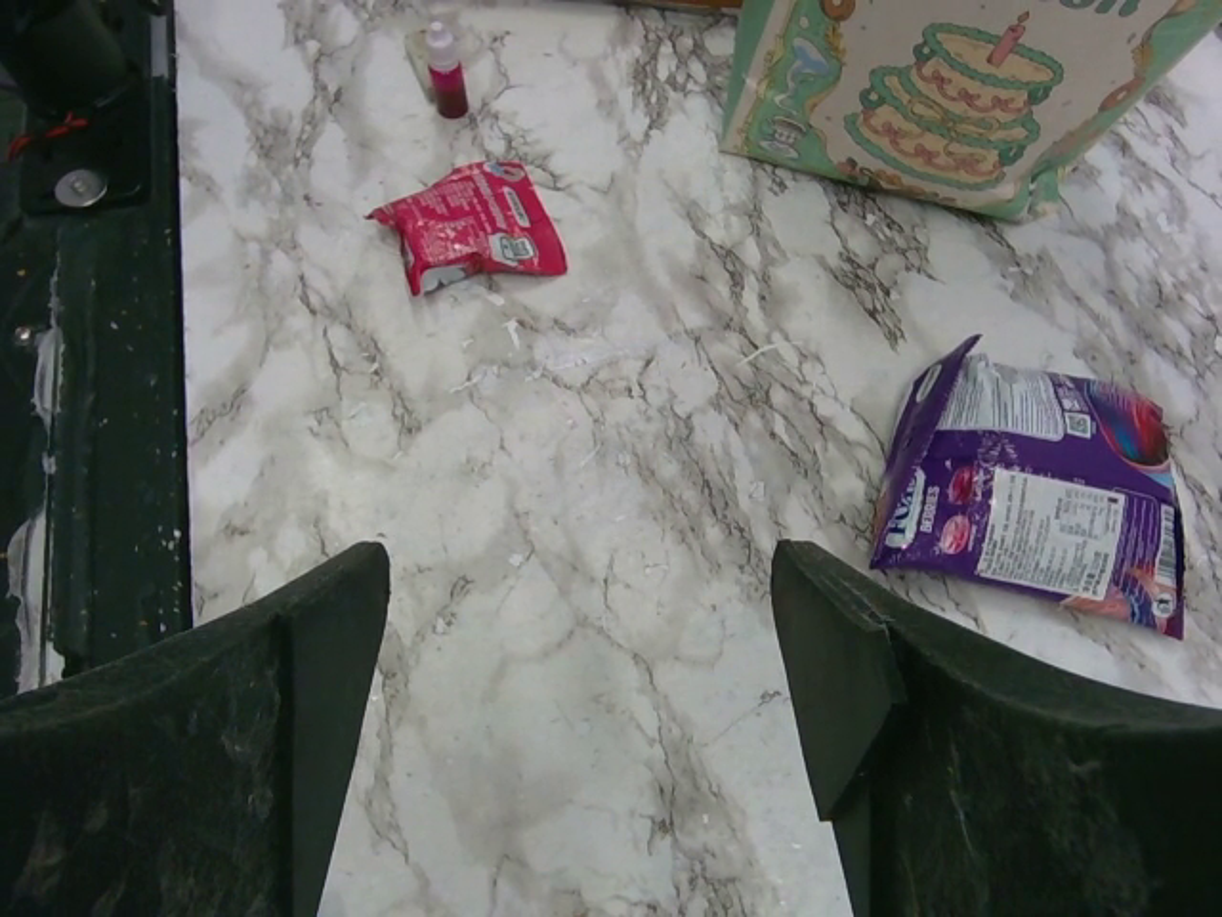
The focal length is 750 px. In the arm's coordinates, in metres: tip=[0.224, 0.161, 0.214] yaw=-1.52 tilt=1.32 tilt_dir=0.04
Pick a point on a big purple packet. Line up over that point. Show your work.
Big purple packet: at (1024, 476)
Going straight down, the gripper lands at: (585, 700)
Error right in the picture ≈ 0.197 m
Error up in the picture ≈ 0.086 m
Picture right, in the arm's axes = (cos(yaw), sin(yaw)) = (cos(-1.52), sin(-1.52)) = (0.051, -0.999)
Picture up, in the arm's axes = (-sin(yaw), cos(yaw)) = (0.999, 0.051)
Move = error right * picture right + error up * picture up = 0.197 * (0.051, -0.999) + 0.086 * (0.999, 0.051) = (0.096, -0.192) m
New position = tip + move = (0.224, 0.161) + (0.096, -0.192) = (0.320, -0.031) m
Distance to move = sqrt(0.096^2 + (-0.192)^2) = 0.215 m
Lined up already (within 0.02 m)? 0.215 >= 0.02, so no
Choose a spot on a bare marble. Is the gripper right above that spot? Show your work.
Bare marble: at (579, 457)
Going straight down, the gripper lands at: (585, 700)
Error right in the picture ≈ -0.003 m
Error up in the picture ≈ 0.117 m
Picture right, in the arm's axes = (cos(yaw), sin(yaw)) = (cos(-1.52), sin(-1.52)) = (0.051, -0.999)
Picture up, in the arm's axes = (-sin(yaw), cos(yaw)) = (0.999, 0.051)
Move = error right * picture right + error up * picture up = -0.003 * (0.051, -0.999) + 0.117 * (0.999, 0.051) = (0.117, 0.009) m
New position = tip + move = (0.224, 0.161) + (0.117, 0.009) = (0.341, 0.170) m
Distance to move = sqrt(0.117^2 + 0.009^2) = 0.117 m
Lined up (within 0.02 m)? 0.117 >= 0.02, so no
